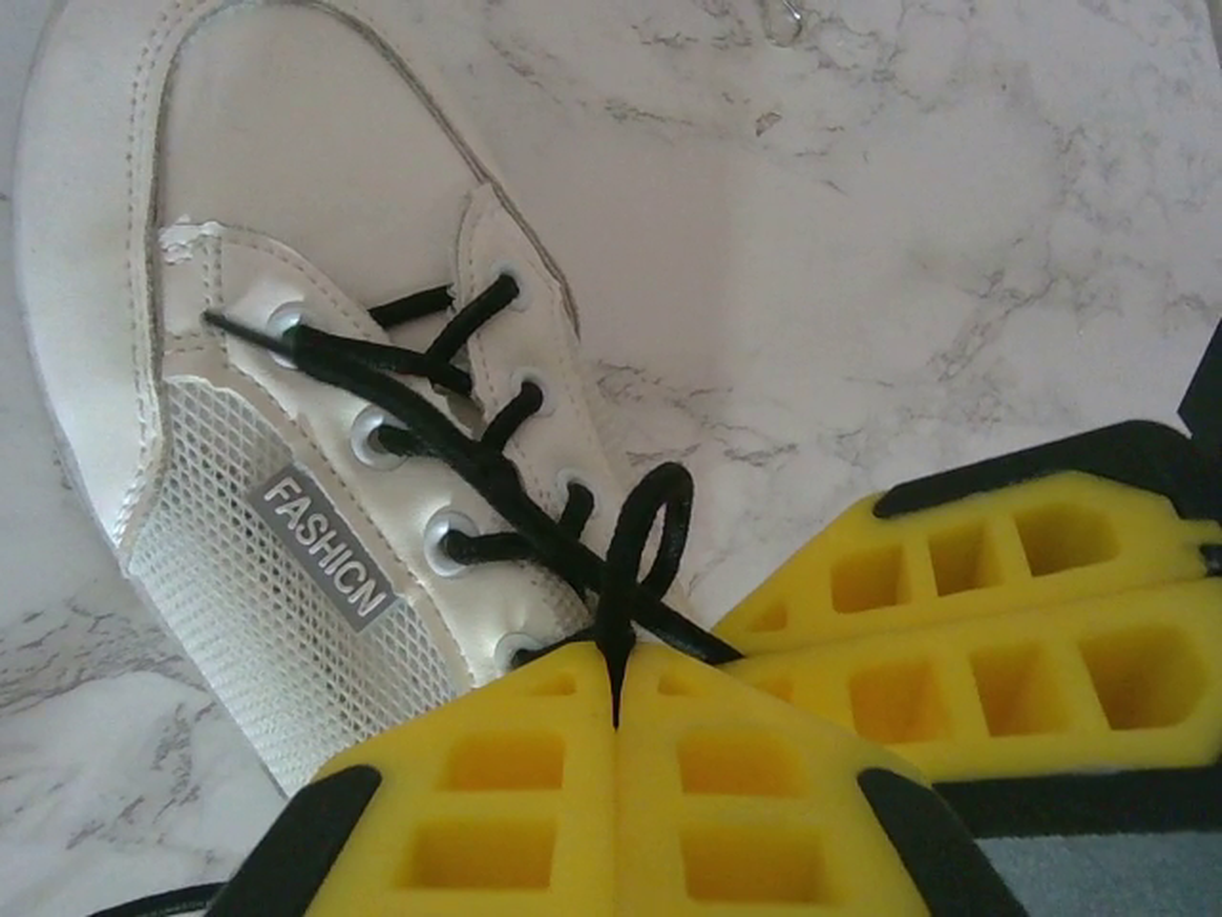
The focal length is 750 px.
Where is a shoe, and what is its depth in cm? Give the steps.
Position in the image: (256, 167)
Edges: (68, 457), (519, 210)
Span in pixels = √((519 − 68)² + (457 − 210)²) = 514 px
Real span ≈ 8.4 cm
Distance = focal length × real span ÷ span in pixels = 750 × 8.4 ÷ 514 = 12.3 cm
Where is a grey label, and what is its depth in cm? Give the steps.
Position in the image: (291, 501)
Edges: (270, 477), (382, 614)
Span in pixels = √((382 − 270)² + (614 − 477)²) = 177 px
Real span ≈ 2.6 cm
Distance = focal length × real span ÷ span in pixels = 750 × 2.6 ÷ 177 = 11.0 cm
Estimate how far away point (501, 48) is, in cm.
19.4
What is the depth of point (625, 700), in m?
0.077
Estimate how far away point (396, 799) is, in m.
0.061
